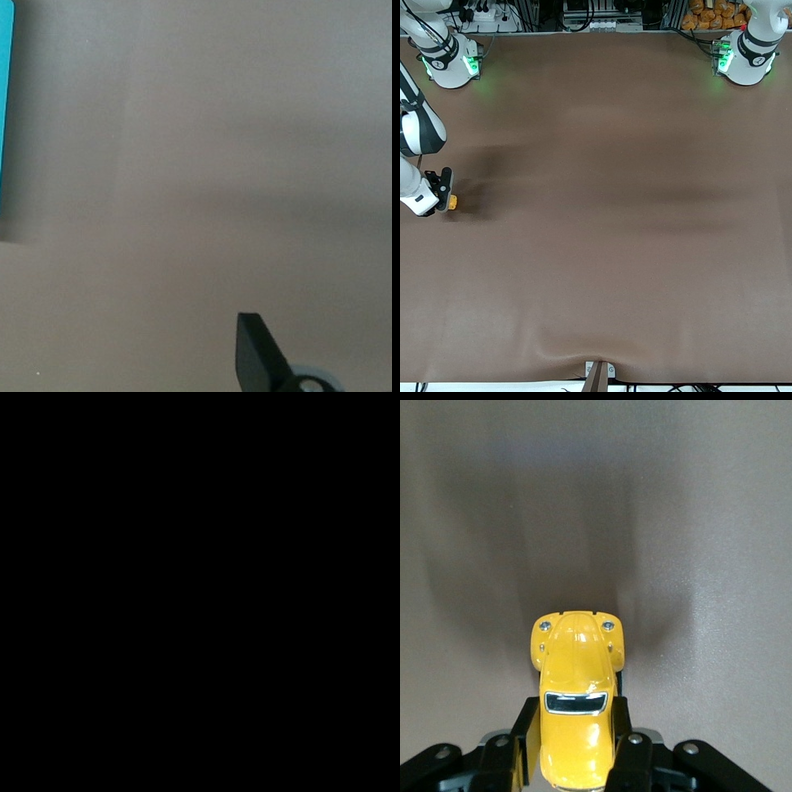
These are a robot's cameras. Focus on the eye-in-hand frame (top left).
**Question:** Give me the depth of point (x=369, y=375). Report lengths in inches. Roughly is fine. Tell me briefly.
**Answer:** Seen from the camera, point (x=369, y=375) lies at a depth of 27 in.

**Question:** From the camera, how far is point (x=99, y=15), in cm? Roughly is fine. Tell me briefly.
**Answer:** The camera is separated from point (x=99, y=15) by 52 cm.

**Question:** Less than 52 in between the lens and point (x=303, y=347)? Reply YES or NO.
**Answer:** YES

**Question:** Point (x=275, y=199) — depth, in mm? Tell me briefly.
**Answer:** The camera is separated from point (x=275, y=199) by 606 mm.

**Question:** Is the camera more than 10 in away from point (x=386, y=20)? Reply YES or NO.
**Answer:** YES

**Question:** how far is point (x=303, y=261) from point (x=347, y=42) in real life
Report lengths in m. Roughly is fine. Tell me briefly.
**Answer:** The real-world distance between point (x=347, y=42) and point (x=303, y=261) is approximately 0.29 m.

